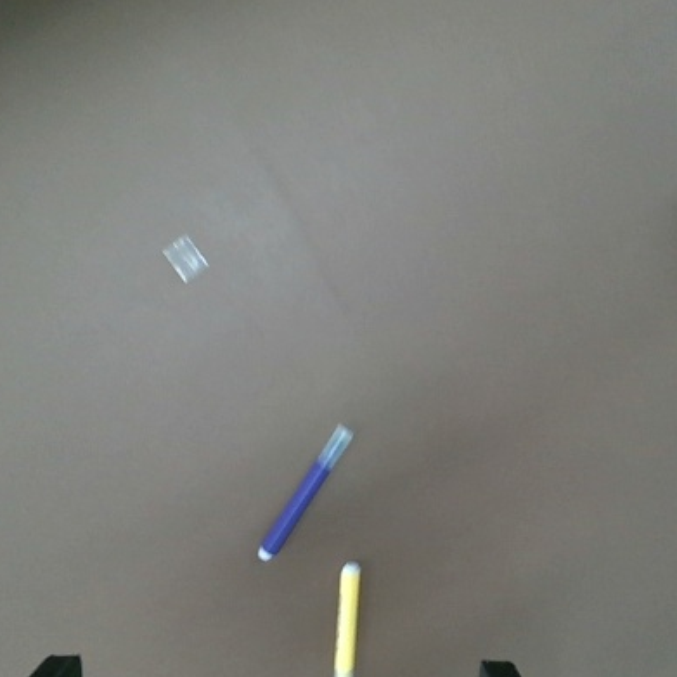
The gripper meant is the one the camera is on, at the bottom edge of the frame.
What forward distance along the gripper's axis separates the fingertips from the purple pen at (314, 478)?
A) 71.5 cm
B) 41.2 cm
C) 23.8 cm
B
